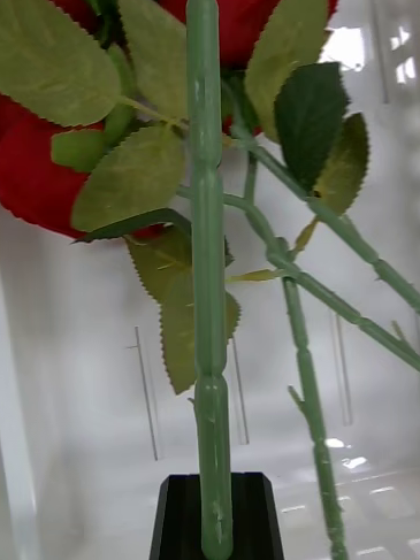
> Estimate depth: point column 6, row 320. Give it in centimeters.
20.8 cm
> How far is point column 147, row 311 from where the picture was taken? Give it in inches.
9.7 in
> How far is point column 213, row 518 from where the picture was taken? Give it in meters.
0.083 m
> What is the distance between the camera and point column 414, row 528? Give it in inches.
8.7 in
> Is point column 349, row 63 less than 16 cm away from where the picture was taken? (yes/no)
no
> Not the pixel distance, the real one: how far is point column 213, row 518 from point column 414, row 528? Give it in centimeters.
18.8 cm
